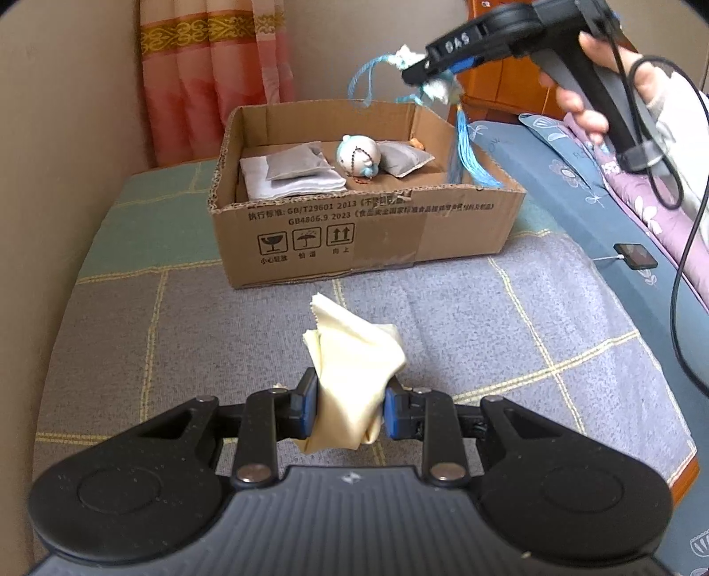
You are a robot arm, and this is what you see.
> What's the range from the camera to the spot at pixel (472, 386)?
roughly 21 centimeters
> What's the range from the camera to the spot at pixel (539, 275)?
roughly 29 centimeters
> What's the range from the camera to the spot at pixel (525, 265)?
roughly 30 centimeters
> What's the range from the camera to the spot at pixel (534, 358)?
roughly 23 centimeters
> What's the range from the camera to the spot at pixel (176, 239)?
roughly 29 centimeters
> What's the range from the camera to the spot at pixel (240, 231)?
roughly 21 centimeters
